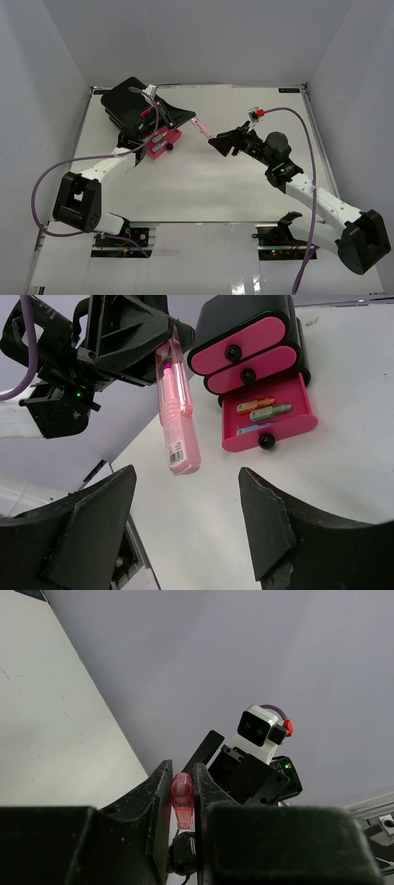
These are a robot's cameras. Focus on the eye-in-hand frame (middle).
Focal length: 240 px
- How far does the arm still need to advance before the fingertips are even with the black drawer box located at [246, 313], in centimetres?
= 34.0
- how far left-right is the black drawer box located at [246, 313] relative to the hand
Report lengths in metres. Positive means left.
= -0.086
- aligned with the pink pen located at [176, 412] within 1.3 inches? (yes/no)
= yes
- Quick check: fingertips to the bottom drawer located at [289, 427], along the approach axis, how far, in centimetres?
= 20.9
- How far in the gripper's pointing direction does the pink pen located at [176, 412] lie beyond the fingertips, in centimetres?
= 3.0
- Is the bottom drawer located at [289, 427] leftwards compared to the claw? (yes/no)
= no
